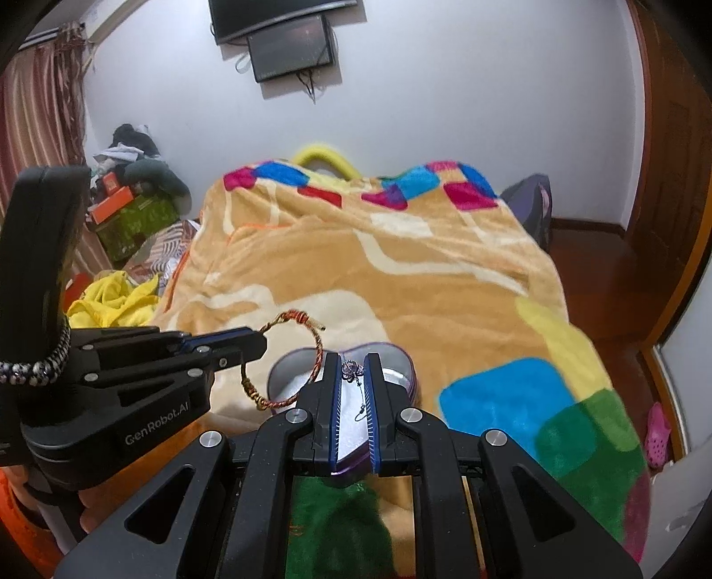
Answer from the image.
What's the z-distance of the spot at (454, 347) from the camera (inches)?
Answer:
roughly 8.2 inches
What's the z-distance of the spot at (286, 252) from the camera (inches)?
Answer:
roughly 13.0 inches
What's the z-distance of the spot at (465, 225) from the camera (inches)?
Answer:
roughly 20.5 inches
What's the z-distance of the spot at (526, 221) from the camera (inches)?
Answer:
roughly 41.4 inches
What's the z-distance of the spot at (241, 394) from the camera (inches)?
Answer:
roughly 8.3 inches
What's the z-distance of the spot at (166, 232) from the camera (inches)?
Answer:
roughly 39.6 inches
